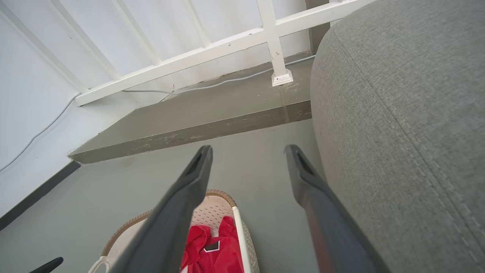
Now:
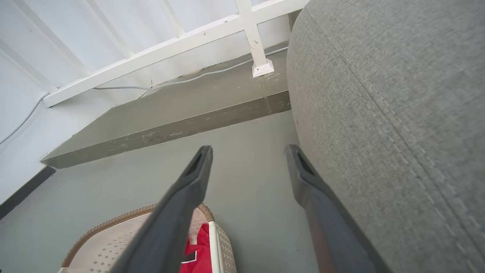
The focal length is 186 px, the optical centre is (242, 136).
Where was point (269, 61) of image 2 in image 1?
[289, 71]
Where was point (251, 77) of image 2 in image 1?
[270, 86]
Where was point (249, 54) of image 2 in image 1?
[269, 63]
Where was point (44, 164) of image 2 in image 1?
[70, 159]
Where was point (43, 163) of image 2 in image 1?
[70, 157]
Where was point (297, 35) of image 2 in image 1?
[324, 54]
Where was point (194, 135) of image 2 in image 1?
[213, 139]
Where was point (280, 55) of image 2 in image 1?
[299, 65]
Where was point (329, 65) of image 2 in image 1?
[356, 86]
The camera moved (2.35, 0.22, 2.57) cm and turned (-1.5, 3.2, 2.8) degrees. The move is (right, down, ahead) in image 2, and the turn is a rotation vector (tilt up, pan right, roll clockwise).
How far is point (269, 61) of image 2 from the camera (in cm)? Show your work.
In image 1: (289, 71)
Lens distortion: small
Without the rotation = (289, 71) rotated by (1.5, -3.2, -2.8) degrees = (275, 64)
Parallax in x = 275 - 269 = 6 px, too small to triangulate
Depth by eye ≈ 61.4 cm
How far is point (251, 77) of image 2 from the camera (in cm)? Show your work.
In image 1: (270, 86)
Lens distortion: small
Without the rotation = (270, 86) rotated by (1.5, -3.2, -2.8) degrees = (257, 80)
Parallax in x = 257 - 251 = 6 px, too small to triangulate
Depth by eye ≈ 62.1 cm
